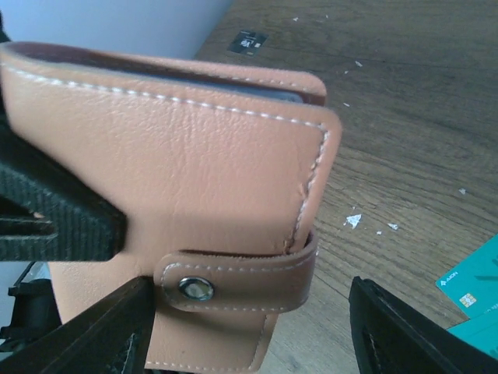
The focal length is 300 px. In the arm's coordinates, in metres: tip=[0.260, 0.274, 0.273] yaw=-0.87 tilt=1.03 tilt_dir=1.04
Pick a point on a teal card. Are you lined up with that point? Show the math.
Teal card: pixel (471, 284)
Spot straight below the gripper: (252, 296)
Offset right in the picture ≈ 0.085 m
Offset up in the picture ≈ 0.042 m
Picture right, in the arm's axes = (cos(yaw), sin(yaw)) = (cos(-0.87), sin(-0.87)) = (0.645, -0.764)
Picture up, in the arm's axes = (-sin(yaw), cos(yaw)) = (0.764, 0.645)
Move = offset right × picture right + offset up × picture up = 0.085 × (0.645, -0.764) + 0.042 × (0.764, 0.645) = (0.087, -0.038) m
Target = tip + move = (0.260, 0.274) + (0.087, -0.038) = (0.347, 0.236) m
Distance to move = √(0.087² + (-0.038)²) = 0.095 m
Lined up (within 0.02 m)? 0.095 ≥ 0.02, so no
